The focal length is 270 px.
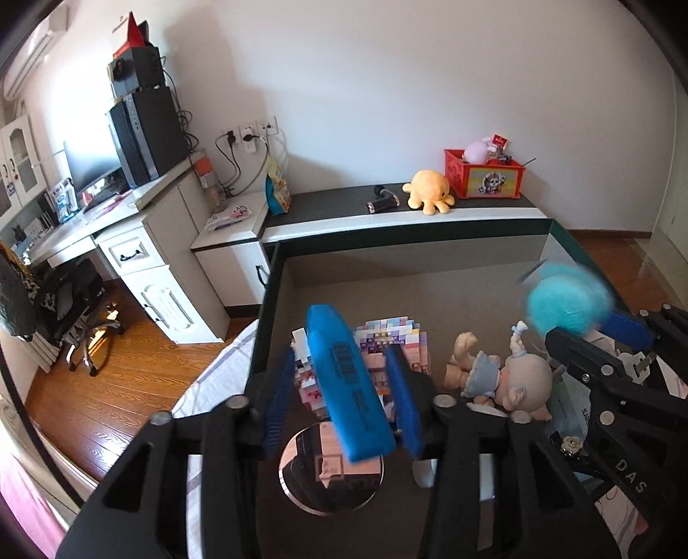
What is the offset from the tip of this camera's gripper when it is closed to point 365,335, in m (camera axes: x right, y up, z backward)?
(0.017, 0.003, -0.028)

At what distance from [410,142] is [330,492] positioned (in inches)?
47.99

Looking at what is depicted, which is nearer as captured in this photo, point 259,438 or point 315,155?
point 259,438

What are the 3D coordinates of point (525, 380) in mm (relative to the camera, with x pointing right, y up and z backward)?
(109, -57, -117)

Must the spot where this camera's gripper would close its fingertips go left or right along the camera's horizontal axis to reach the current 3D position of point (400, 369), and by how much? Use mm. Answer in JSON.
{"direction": "right", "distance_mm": 24}

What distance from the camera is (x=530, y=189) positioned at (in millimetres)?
1132

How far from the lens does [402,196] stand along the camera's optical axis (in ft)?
3.336

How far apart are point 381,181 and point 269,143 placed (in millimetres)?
535

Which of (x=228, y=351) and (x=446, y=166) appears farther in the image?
(x=446, y=166)

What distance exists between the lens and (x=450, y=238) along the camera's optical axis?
21.9cm

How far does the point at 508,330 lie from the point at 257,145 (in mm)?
1146

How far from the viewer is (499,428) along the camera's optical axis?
0.203 ft

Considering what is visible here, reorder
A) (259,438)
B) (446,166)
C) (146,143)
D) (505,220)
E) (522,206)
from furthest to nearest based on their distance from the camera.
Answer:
(446,166) > (522,206) > (146,143) > (505,220) > (259,438)

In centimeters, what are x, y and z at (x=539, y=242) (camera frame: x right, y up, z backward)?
(21.3, 4.2, -21.8)

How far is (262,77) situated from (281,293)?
1078 millimetres

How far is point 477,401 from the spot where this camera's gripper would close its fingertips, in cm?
9.4

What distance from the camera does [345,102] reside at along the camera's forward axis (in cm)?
90.9

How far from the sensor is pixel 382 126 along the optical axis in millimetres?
978

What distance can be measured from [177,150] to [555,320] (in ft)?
4.000

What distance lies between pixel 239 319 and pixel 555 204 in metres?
1.940

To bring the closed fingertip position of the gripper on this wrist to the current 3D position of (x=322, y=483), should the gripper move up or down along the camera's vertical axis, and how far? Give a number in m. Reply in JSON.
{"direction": "down", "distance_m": 0.050}

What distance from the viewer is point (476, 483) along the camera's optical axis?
42 mm

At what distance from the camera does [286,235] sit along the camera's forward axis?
925mm

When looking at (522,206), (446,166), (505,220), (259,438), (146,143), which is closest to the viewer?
(259,438)

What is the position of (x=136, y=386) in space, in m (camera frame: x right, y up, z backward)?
(-0.984, -0.507, -0.943)

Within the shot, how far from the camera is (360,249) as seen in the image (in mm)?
225

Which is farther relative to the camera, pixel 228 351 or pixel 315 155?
pixel 315 155
